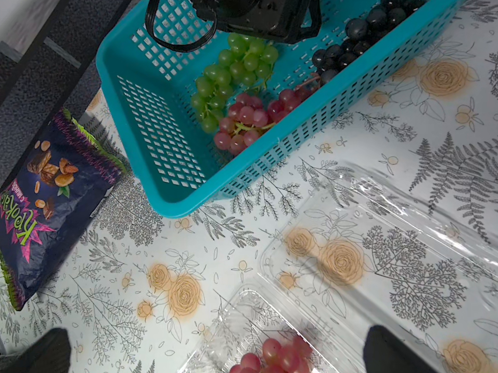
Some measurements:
1. Tell me the gap between the fingertips and the container at (372, 260). Measure in metres. Just the number.
0.230
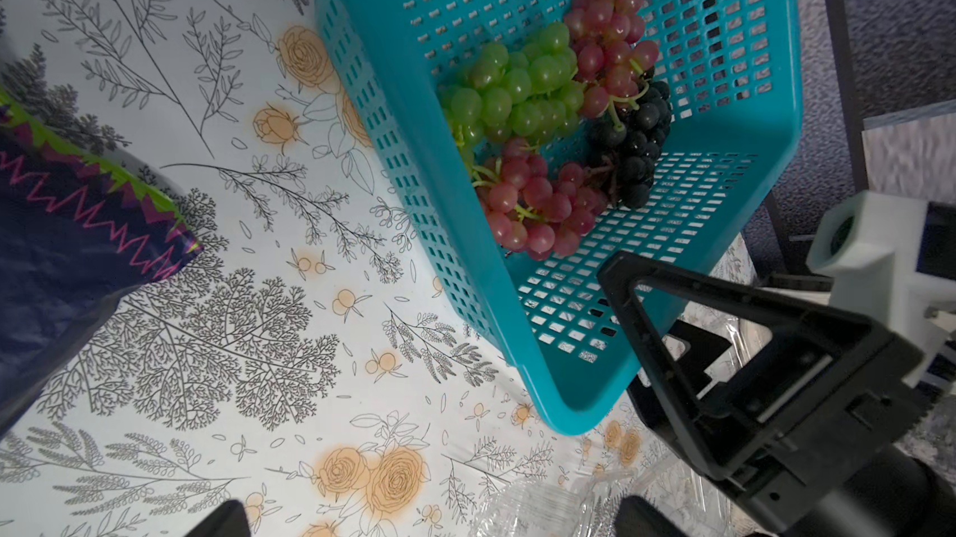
2. Tell me the gap between the fingertips and the teal basket at (731, 150). Measure in metres. Just the number.
0.381
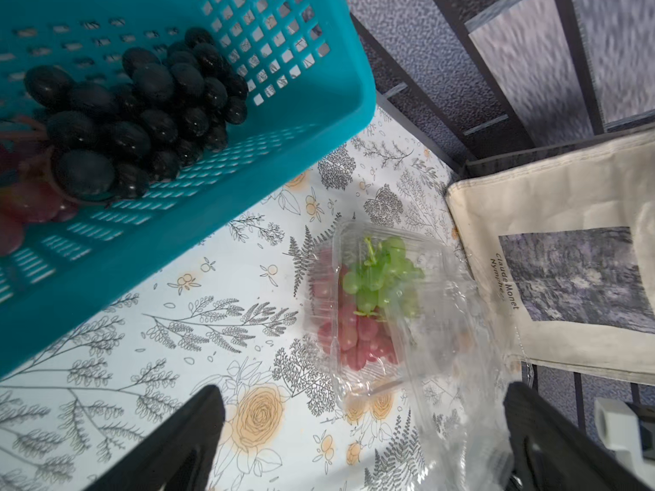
3. Tell me the gap between the fingertips and the teal basket at (67, 22). Measure in metres. Just the number.
0.245
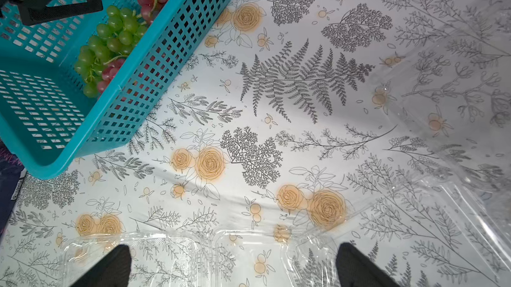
4. Tell me the gap between the fingertips and the teal basket at (15, 61). Measure in metres. Just the number.
0.422
